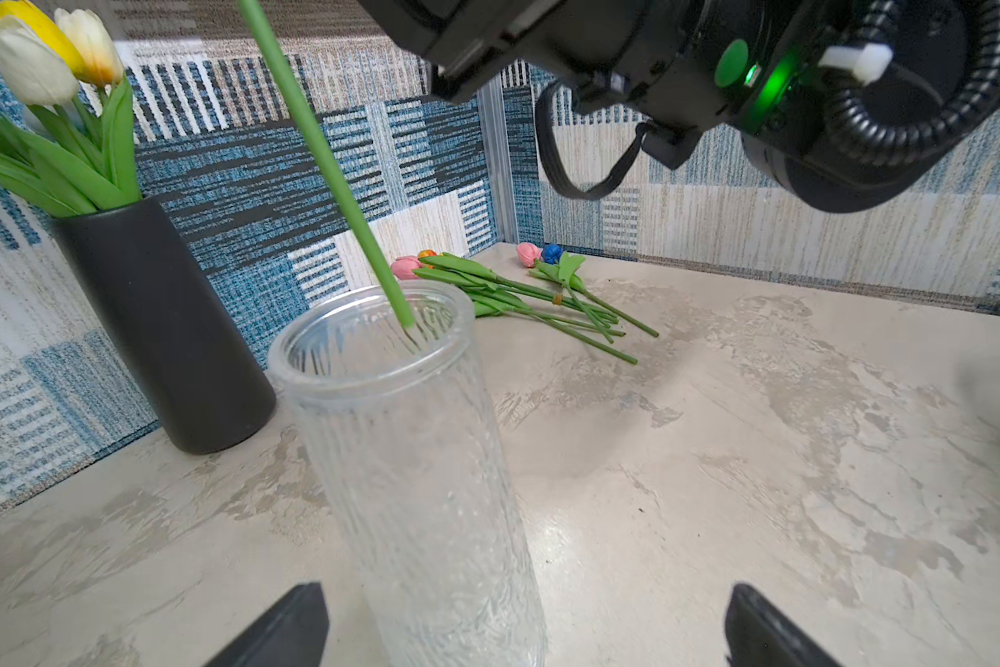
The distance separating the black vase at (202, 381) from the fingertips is 41.3 cm.
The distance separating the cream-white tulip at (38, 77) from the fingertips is 39.4 cm.
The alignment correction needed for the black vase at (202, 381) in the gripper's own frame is 28.6 cm left and 9.9 cm down.
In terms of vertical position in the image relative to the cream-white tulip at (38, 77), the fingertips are further down.
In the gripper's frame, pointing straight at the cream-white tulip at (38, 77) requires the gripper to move up.
